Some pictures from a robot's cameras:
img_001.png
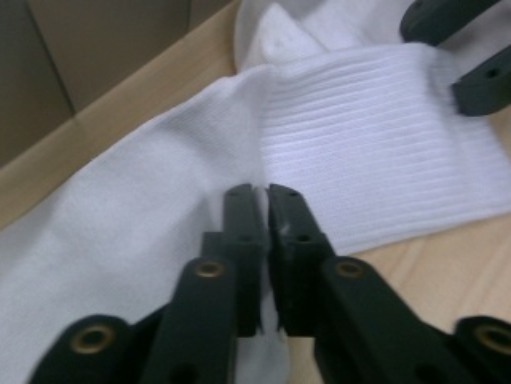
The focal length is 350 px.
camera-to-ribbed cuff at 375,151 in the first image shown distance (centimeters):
12.5
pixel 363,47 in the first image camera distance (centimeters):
12.6
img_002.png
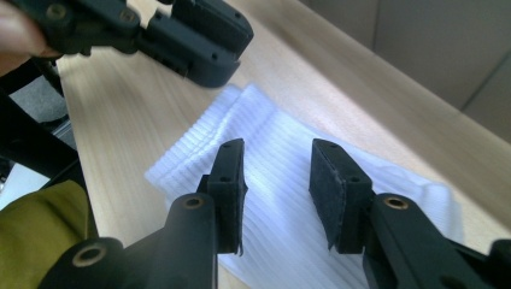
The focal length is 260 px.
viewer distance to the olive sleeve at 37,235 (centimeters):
24.7
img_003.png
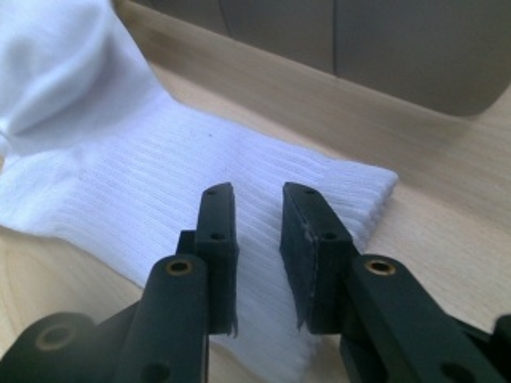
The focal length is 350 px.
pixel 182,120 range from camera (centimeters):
13.5
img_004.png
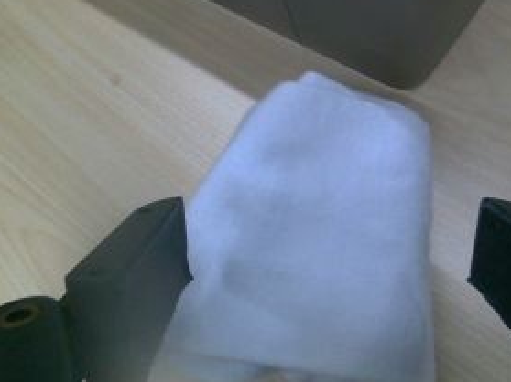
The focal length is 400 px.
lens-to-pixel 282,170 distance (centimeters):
14.8
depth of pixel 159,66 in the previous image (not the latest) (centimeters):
17.4
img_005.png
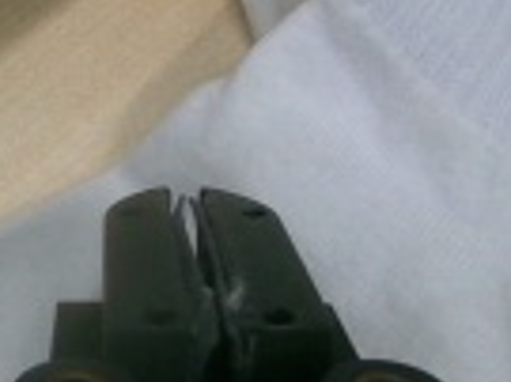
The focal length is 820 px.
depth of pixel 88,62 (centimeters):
12.6
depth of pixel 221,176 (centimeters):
10.3
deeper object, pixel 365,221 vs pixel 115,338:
pixel 365,221
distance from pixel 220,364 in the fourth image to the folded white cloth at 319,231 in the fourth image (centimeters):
5.8
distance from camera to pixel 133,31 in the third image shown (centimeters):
19.4
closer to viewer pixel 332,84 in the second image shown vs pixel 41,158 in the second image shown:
pixel 332,84 in the second image shown
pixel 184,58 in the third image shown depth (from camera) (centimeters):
17.3
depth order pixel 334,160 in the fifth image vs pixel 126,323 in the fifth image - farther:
pixel 334,160 in the fifth image
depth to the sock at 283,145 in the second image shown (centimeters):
15.4
